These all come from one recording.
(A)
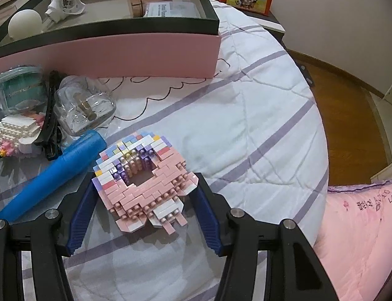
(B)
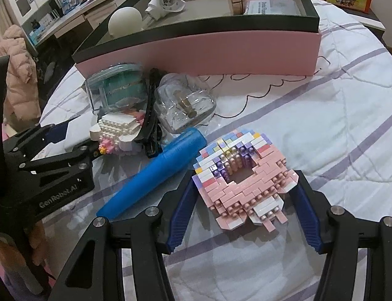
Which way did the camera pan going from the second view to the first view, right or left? right
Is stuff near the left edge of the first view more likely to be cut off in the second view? no
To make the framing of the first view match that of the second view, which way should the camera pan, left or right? left
